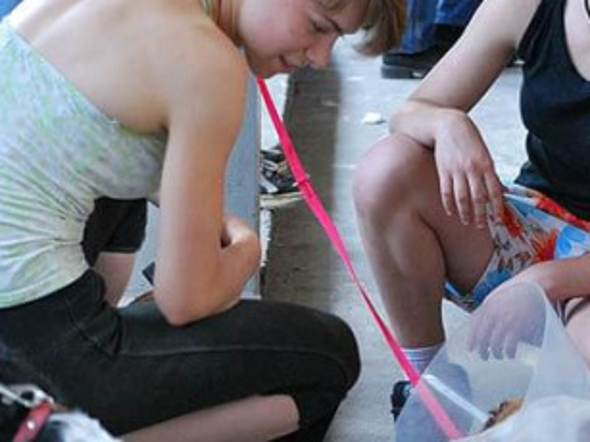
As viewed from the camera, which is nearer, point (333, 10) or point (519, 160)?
point (333, 10)

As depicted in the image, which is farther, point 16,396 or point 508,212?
point 508,212

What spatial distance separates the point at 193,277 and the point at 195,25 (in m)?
0.39

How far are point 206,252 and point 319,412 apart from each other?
457 millimetres

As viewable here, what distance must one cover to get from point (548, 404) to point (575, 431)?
8 cm

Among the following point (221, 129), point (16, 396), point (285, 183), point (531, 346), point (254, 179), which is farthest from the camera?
point (285, 183)

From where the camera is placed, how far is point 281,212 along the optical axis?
529 centimetres

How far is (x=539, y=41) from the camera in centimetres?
349

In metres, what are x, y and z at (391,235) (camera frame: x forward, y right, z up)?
(3.43, 0.20, -0.03)

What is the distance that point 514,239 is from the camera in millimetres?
3443

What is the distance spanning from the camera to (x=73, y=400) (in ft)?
8.67

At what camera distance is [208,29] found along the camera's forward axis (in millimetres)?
2573

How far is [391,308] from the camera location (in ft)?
11.5

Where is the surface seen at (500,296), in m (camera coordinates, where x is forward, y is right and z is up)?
(3.11, 0.38, -0.14)

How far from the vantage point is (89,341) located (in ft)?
8.73

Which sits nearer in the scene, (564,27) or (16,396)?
(16,396)

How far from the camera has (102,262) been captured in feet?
10.6

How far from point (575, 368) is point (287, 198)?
2600 millimetres

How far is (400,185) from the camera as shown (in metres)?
3.43

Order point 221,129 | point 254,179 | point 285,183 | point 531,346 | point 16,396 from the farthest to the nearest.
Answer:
point 285,183
point 254,179
point 531,346
point 221,129
point 16,396

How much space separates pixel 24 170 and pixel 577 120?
1248mm

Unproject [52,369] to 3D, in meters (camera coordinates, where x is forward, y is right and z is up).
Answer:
(2.65, -0.38, -0.23)

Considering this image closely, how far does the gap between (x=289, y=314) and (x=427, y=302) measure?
2.24 ft
